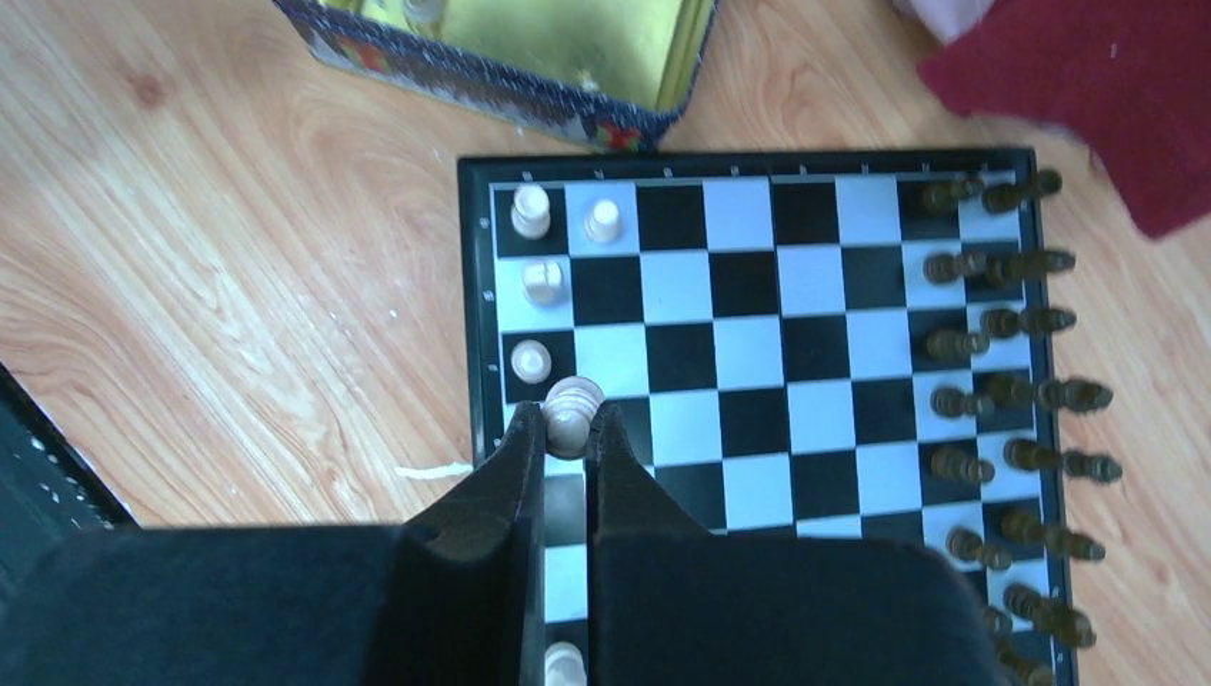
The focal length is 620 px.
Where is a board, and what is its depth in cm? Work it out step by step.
Position in the image: (741, 320)
Endpoints: (470, 387), (1046, 376)
Size in pixels = √((1046 − 470)² + (387 − 376)²) = 576 px
Physical size ≈ 28.0 cm
Distance = focal length × physical size / size in pixels = 620 × 28.0 / 576 = 30.1 cm
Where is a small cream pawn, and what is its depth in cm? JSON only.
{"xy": [573, 399], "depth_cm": 14.0}
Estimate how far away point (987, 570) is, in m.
0.29
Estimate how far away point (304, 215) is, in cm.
27.3
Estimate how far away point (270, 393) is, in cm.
26.8
